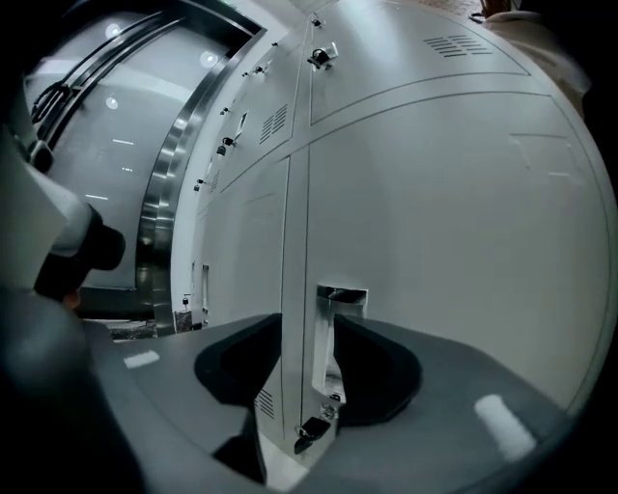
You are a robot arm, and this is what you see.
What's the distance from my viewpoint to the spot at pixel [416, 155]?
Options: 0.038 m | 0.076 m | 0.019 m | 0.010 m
0.076 m
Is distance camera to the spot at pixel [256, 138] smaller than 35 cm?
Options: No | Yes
Yes
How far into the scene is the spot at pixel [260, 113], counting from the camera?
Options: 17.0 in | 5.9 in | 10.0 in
10.0 in
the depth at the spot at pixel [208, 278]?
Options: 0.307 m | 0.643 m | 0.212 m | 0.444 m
0.307 m
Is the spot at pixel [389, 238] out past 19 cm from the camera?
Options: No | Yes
No
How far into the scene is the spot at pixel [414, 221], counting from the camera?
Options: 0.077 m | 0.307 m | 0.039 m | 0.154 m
0.077 m
